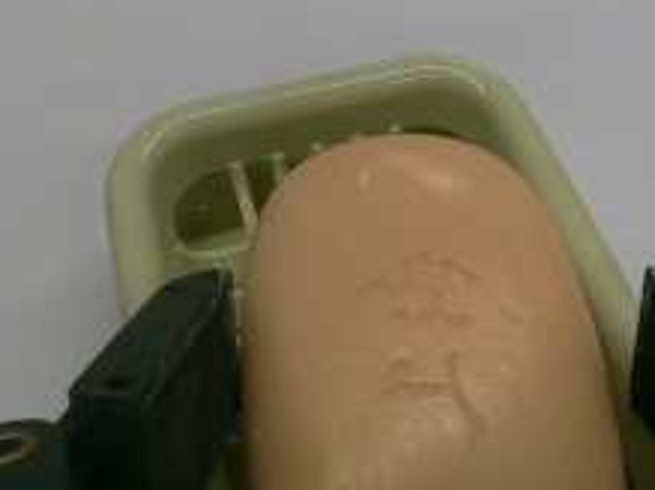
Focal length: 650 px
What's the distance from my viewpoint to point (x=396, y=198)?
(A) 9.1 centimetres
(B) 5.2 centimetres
(A) 9.1 centimetres
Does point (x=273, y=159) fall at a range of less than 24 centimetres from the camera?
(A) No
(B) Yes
(B) Yes
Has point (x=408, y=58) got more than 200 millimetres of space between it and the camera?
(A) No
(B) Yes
(A) No
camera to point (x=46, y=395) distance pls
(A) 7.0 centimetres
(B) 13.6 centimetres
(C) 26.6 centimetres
(B) 13.6 centimetres
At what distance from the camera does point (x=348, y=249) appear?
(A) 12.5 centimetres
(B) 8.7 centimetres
(B) 8.7 centimetres
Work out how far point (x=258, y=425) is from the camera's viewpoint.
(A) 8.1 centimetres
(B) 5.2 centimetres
(A) 8.1 centimetres
